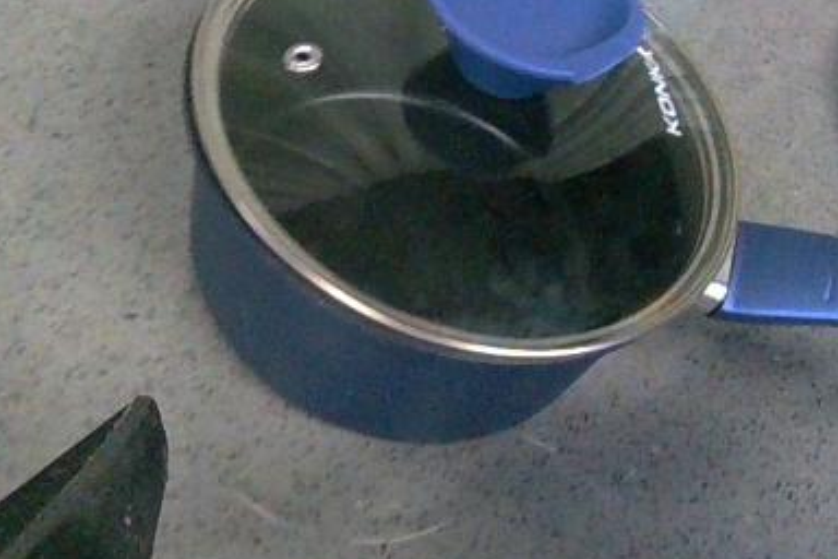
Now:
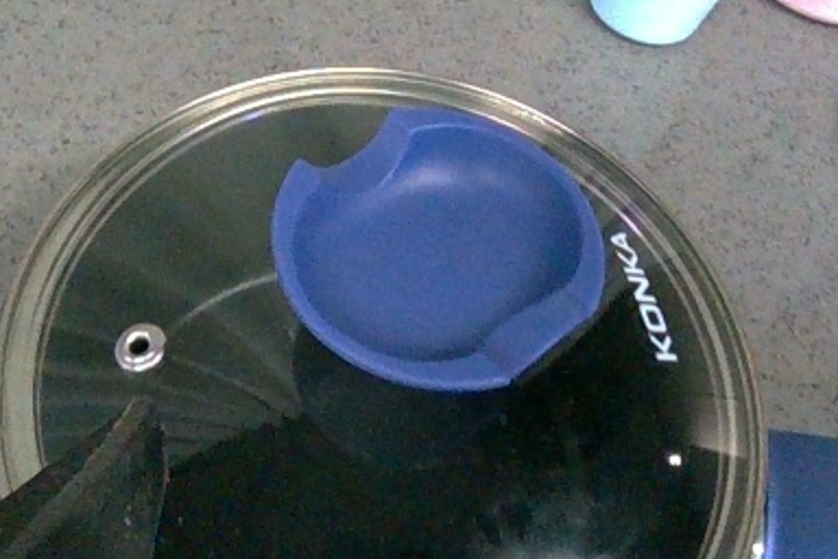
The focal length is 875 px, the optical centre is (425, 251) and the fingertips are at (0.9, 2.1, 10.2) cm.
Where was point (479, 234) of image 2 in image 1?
[559, 0]
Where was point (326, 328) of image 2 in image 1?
[459, 26]
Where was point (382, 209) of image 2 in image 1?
out of view
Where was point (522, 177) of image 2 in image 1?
out of view
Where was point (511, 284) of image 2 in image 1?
[579, 34]
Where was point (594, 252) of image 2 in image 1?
[636, 20]
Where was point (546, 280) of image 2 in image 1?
[602, 34]
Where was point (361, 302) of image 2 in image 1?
[481, 19]
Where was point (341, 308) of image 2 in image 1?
[469, 19]
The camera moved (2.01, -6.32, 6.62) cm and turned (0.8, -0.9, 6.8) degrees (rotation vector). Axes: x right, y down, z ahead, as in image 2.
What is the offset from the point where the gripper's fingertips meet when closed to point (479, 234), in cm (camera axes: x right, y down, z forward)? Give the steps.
Same point in image 1: (559, 0)
Lens distortion: small
Without the rotation = (559, 0) rotated by (-0.8, 0.9, -6.8) degrees = (543, -2)
Parallax in y = -2 − 234 = -236 px
Pixels from centre = -2 − 251 = -253 px
Depth = (focal length × move down − pixels from centre × move ahead) / parallax = (875 × (-6.32) − (-253) × 6.62) / (-236) = (-5530 − (-1674.86)) / (-236) = -3855.14 / (-236) = 16.3 cm
Right of the camera = (x − centre x) × depth / focal length = (479 − 425) × 16.3 / 875 = 1.0 cm
Down from the camera = (y − centre y) × depth / focal length = (234 − 251) × 16.3 / 875 = -0.3 cm
Offset = (right, down, depth) − fingertips = (1.0, -0.3, 16.3) − (0.9, 2.1, 10.2) = (0.1, -2.4, 6.1) cm
Would the fingertips close on that exact spot? no
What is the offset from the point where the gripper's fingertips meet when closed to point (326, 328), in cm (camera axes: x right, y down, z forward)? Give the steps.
Same point in image 1: (459, 26)
Lens distortion: small
Without the rotation = (459, 26) rotated by (-0.8, 0.9, -6.8) degrees = (447, 36)
Parallax in y = 36 − 328 = -292 px
Pixels from centre = 36 − 251 = -215 px
Depth = (focal length × move down − pixels from centre × move ahead) / parallax = (875 × (-6.32) − (-215) × 6.62) / (-292) = (-5530 − (-1423.3)) / (-292) = -4106.7 / (-292) = 14.1 cm
Right of the camera = (x − centre x) × depth / focal length = (326 − 425) × 14.1 / 875 = -1.6 cm
Down from the camera = (y − centre y) × depth / focal length = (328 − 251) × 14.1 / 875 = 1.2 cm
Offset = (right, down, depth) − fingertips = (-1.6, 1.2, 14.1) − (0.9, 2.1, 10.2) = (-2.5, -0.9, 3.9) cm
Would the fingertips close on that exact spot? no
